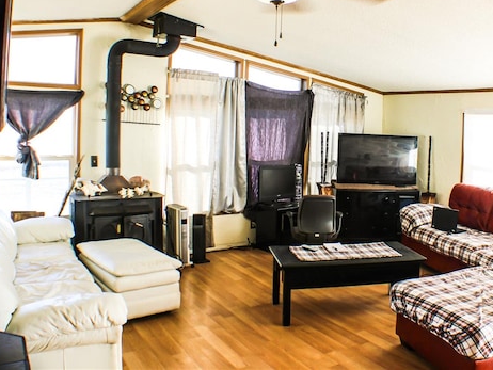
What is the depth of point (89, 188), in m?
4.33
